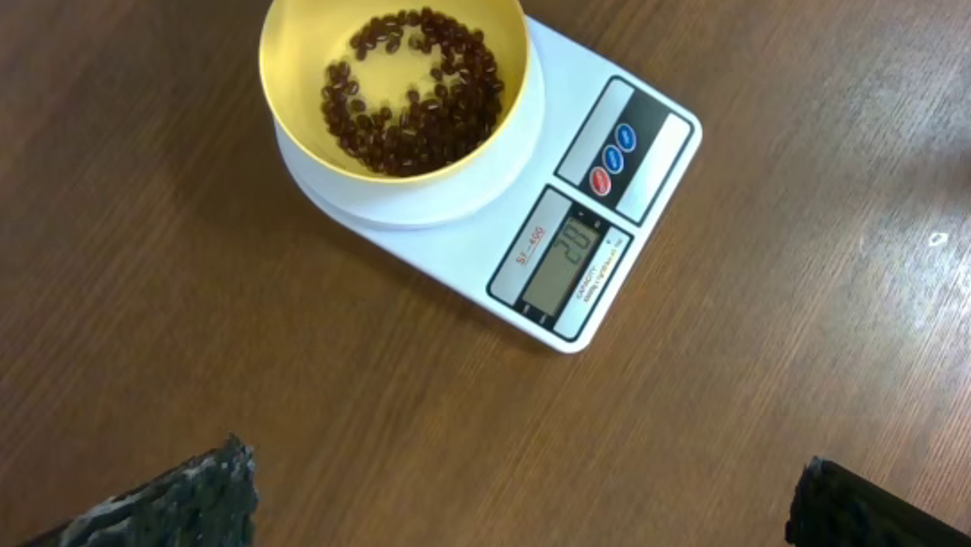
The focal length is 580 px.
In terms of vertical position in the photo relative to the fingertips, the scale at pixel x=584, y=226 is further up.
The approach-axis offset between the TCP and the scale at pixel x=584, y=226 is 225 mm.
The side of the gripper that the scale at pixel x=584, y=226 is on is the right.
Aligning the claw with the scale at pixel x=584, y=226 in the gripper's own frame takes 28 mm right and 40 mm down.
